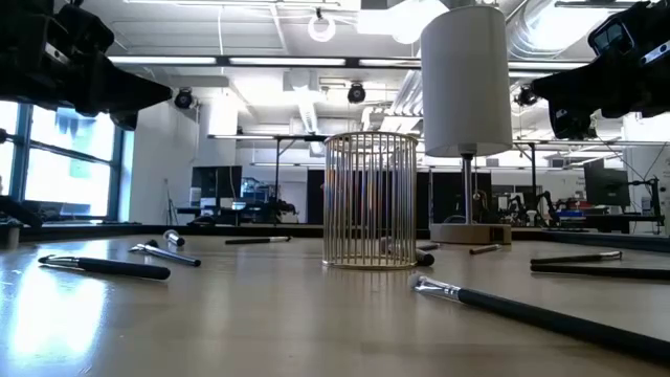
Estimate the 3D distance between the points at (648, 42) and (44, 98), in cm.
64.4
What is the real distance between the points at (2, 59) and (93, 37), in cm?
8.8
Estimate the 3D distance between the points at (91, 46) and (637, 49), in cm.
59.8
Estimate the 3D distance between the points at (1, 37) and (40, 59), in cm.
13.7
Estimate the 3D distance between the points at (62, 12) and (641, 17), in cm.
61.2
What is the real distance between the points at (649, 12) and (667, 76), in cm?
9.9
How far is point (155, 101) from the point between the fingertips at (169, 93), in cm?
1.7
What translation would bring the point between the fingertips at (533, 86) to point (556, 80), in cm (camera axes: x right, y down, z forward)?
1.9, -0.4, -1.0
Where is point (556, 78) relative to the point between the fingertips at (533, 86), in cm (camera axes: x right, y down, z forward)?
1.9, -0.6, -0.9
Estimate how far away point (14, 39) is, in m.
0.377
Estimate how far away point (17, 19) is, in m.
0.371
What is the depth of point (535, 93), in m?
0.380
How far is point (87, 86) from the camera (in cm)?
35.4
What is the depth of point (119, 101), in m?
0.374
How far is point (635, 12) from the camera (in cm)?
35.7
